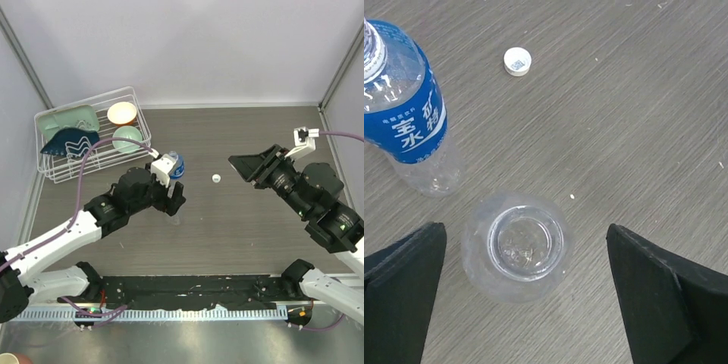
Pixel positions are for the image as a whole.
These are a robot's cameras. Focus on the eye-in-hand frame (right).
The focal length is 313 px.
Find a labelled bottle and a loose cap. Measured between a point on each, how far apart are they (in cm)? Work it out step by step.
Labelled bottle: pixel (390, 104), depth ≈ 15.5 cm
Loose cap: pixel (517, 60), depth ≈ 35.5 cm
Offset in the image plane ≈ 11.9 cm
Depth offset = 35.5 − 15.5 = 20.0 cm
Distance = √(offset in the image plane² + depth offset²) = √(11.9² + 20.0²) = 23.3 cm
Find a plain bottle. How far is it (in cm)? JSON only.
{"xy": [517, 248], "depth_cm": 31.8}
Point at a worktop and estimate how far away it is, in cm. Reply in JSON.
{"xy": [676, 119], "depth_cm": 37.2}
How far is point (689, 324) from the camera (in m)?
0.075
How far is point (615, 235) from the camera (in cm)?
13.5
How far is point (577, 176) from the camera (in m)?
0.342
